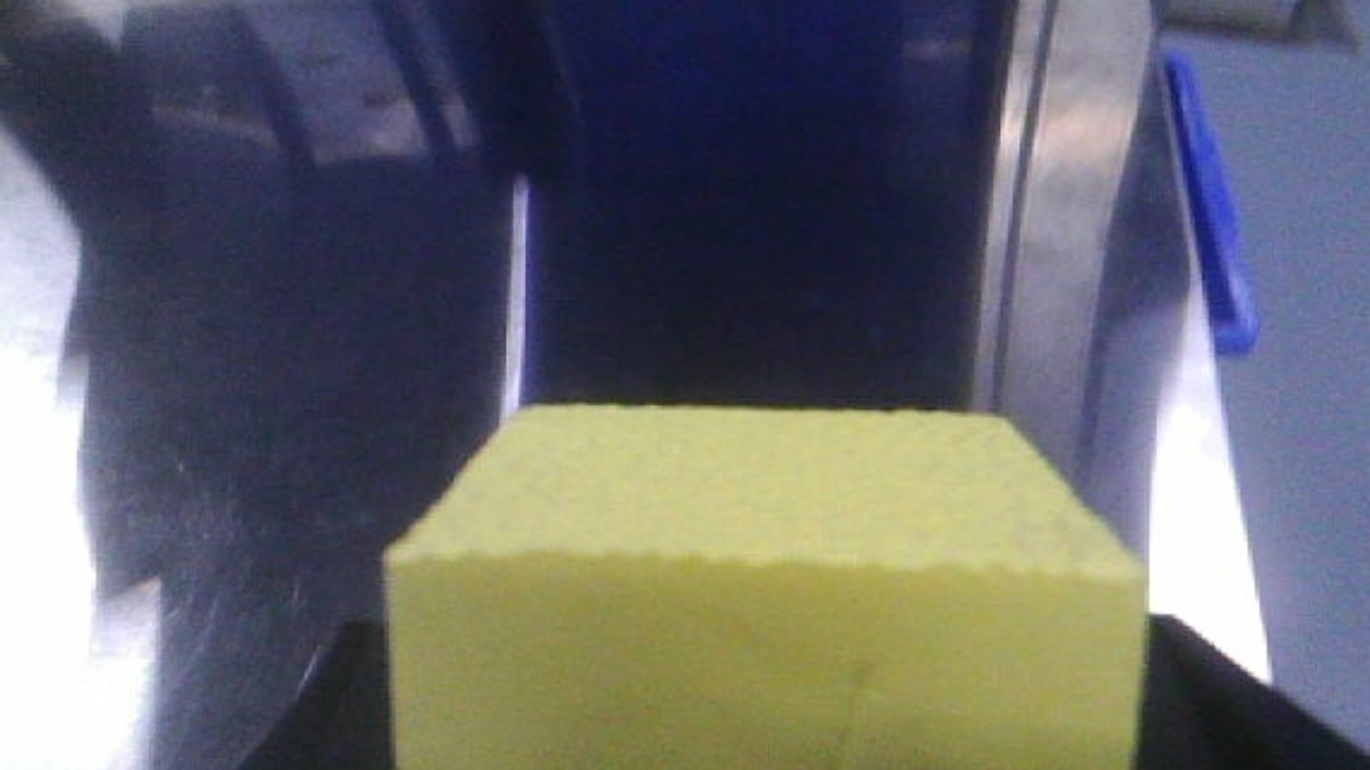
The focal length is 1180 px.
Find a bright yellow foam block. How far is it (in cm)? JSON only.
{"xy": [747, 672], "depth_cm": 7.6}
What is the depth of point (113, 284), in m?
0.370
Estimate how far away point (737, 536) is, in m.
0.078
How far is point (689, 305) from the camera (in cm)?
35.8
